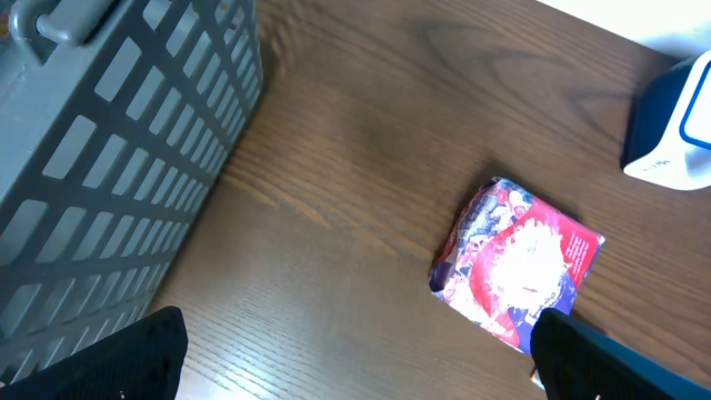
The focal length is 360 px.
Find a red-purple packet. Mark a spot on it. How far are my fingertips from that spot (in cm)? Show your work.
Where the fingertips would meet: pixel (354, 328), depth ≈ 9.5 cm
Red-purple packet: pixel (514, 261), depth ≈ 32.2 cm
Ahead = object depth − fingertip depth = 32.2 − 9.5 = 22.7 cm
Right of the fingertips ≈ 14.1 cm
Down from the fingertips ≈ 2.1 cm
Total distance = √(ahead² + right² + down²) = √(22.7² + 14.1² + 2.1²) = 26.8 cm
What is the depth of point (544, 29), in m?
0.436
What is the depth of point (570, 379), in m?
0.081
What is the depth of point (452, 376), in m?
0.365
